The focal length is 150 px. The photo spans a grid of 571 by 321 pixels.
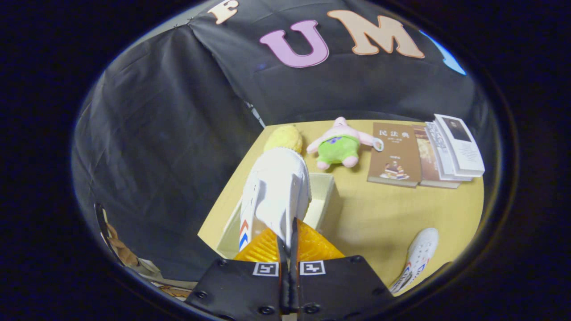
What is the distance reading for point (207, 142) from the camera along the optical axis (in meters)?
0.735

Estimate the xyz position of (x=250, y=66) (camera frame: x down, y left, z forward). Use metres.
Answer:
(-0.650, 0.221, 0.620)

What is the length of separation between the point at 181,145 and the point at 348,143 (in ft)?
2.529

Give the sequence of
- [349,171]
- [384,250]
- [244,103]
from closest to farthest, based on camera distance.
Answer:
1. [384,250]
2. [349,171]
3. [244,103]

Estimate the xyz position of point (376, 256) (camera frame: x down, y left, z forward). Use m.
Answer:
(0.265, -0.224, 0.253)

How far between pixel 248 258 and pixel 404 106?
81.5 centimetres

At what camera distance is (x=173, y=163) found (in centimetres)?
58.7

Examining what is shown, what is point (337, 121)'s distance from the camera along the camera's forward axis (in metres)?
0.563

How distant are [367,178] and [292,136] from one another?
32.8 centimetres

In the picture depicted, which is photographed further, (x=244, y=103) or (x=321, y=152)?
(x=244, y=103)

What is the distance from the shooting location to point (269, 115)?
926 mm

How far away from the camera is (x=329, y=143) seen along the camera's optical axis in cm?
42.9

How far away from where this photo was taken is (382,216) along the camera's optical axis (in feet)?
1.043

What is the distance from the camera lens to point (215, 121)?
755mm

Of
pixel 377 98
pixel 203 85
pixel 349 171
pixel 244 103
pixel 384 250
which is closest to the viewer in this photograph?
pixel 384 250

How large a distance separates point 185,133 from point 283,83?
612 millimetres

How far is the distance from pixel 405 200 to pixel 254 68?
37.90 inches

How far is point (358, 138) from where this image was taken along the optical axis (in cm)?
41.6

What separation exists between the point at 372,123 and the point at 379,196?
0.385 metres

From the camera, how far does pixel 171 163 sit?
576mm

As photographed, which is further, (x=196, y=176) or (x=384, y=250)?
(x=196, y=176)

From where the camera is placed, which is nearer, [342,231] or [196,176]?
[342,231]

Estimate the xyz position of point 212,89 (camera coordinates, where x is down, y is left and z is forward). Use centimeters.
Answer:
(-53.1, 46.4, 68.3)
